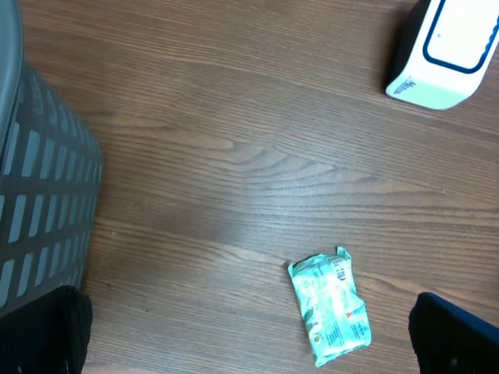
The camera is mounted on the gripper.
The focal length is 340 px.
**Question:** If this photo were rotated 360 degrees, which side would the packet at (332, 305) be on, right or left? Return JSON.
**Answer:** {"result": "right"}

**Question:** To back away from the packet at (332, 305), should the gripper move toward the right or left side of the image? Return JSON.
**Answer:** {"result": "left"}

